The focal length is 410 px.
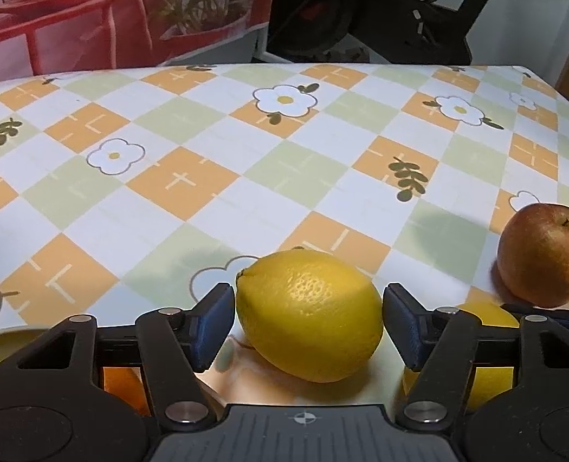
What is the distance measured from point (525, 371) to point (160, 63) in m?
1.04

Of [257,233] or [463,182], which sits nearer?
[257,233]

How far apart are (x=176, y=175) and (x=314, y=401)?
17.0cm

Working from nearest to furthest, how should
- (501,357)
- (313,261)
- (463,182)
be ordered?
(501,357) < (313,261) < (463,182)

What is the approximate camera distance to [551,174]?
12.57 inches

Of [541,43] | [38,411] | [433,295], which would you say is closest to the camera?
[38,411]

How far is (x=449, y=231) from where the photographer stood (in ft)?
0.85

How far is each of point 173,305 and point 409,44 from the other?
3.791 ft

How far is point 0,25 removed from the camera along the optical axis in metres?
0.52

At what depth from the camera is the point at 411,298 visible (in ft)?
0.43

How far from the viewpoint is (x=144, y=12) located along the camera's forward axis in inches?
31.35

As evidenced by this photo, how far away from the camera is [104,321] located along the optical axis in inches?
7.52

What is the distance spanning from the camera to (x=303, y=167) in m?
0.29

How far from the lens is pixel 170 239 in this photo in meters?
0.23

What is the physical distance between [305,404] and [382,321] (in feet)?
0.20

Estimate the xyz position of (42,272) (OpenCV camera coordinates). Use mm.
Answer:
(-139, 26, 203)

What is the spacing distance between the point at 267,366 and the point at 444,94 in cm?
34.4

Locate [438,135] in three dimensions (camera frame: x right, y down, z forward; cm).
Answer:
(13.6, -8.3, 33.5)

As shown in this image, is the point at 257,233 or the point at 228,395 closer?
the point at 228,395

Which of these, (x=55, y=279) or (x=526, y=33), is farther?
(x=526, y=33)

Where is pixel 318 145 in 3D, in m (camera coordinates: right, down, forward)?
(0.026, -0.065, 0.306)

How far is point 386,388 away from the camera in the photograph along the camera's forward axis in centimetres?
18.4

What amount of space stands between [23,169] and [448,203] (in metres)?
0.32
